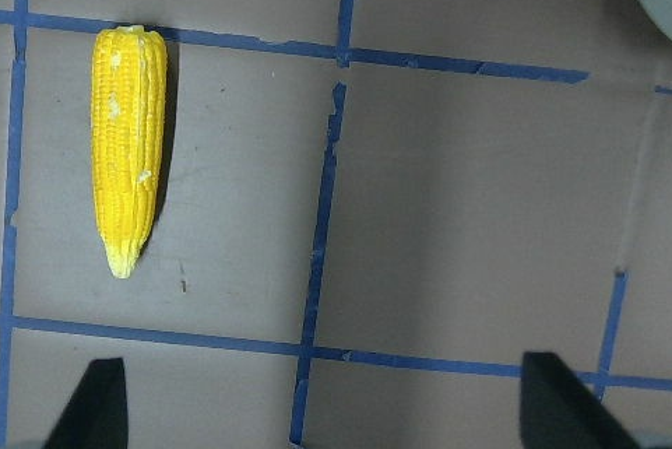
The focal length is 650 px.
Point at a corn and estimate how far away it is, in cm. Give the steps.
Pixel: (129, 69)
Endpoints: (118, 277), (131, 27)
Span in the image = sqrt((131 - 118)^2 + (277 - 27)^2) = 250 px
Physical span ≈ 18.8 cm
Distance = focal length * physical span / span in the image = 650 * 18.8 / 250 = 48.9 cm
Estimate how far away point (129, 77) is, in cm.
44.6
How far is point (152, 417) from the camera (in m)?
0.530
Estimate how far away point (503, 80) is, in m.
0.483
